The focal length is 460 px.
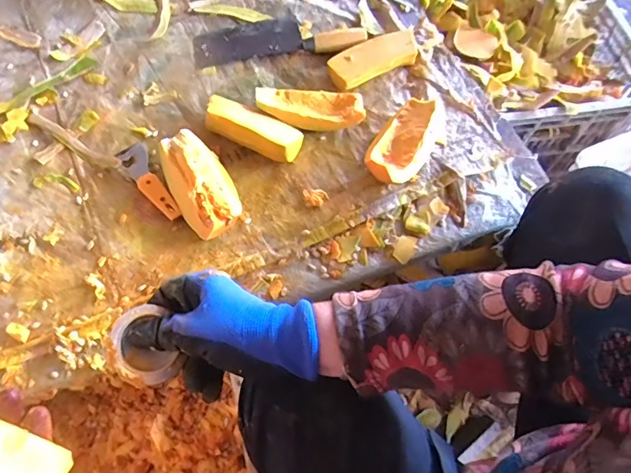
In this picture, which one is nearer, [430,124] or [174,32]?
[430,124]

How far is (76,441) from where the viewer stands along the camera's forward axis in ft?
1.856

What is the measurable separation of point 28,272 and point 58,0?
526mm

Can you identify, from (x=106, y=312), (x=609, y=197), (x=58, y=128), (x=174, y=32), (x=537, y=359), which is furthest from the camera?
(x=174, y=32)

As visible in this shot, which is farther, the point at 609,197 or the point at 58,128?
the point at 58,128

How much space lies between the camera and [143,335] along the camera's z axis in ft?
1.138

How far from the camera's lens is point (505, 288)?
0.316 m

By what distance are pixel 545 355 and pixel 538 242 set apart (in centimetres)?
20.0

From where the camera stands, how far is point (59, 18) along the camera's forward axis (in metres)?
0.767

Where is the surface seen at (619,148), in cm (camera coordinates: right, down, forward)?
(47.9, -13.7, 76.4)

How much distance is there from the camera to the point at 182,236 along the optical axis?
0.581 meters

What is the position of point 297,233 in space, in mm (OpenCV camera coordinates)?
(-24, -3, 593)

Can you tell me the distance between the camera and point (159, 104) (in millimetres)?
683

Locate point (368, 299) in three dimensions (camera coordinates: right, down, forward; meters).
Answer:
(0.039, 0.047, 0.341)

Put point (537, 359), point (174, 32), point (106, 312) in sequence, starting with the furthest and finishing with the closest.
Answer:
point (174, 32) → point (106, 312) → point (537, 359)

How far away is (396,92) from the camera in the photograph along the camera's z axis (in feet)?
2.382

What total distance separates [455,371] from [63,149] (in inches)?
23.39

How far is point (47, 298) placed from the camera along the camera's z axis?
522 millimetres

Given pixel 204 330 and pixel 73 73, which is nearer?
pixel 204 330

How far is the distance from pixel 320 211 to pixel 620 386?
1.302 feet

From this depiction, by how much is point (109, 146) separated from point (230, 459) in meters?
0.454

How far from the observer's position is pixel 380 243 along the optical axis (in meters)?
0.593

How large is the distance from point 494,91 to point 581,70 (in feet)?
0.623
